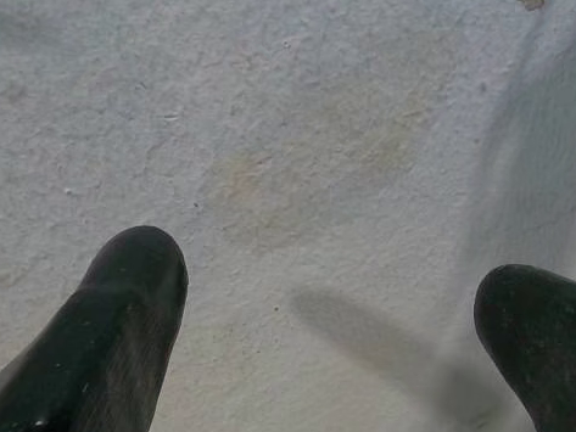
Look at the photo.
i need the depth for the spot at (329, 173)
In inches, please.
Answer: About 5.5 in.
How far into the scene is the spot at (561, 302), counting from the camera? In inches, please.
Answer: About 3.0 in.
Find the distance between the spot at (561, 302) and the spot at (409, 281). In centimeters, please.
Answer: About 9.8 cm.
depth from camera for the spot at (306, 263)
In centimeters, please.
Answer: About 15.5 cm.
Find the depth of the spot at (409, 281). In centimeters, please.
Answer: About 17.3 cm.
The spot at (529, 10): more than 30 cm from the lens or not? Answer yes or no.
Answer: No.
